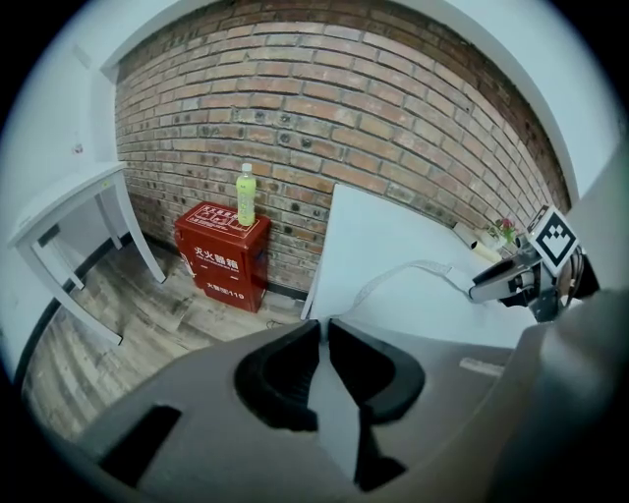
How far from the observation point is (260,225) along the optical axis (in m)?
0.552

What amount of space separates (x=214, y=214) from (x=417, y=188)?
0.785 metres

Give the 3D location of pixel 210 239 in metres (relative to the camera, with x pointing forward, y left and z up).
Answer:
(0.466, 0.388, 0.037)

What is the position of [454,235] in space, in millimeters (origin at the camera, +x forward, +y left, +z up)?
(466, -538, 56)

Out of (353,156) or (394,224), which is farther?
(353,156)

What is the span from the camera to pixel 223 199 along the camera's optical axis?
582mm

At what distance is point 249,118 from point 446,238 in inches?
30.32

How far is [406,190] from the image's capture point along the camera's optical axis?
466 millimetres

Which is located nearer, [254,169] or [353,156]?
[353,156]

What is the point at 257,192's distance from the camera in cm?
54.5

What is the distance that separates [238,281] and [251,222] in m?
0.272

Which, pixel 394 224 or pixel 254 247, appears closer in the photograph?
pixel 394 224

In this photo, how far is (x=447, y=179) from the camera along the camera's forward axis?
409 mm

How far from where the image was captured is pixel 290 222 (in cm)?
61.2

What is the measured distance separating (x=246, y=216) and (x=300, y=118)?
1.242ft

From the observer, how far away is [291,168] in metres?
0.479

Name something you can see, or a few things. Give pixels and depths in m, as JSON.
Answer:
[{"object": "tape", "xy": [376, 280], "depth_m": 0.177}]

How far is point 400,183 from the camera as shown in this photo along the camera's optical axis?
456 mm
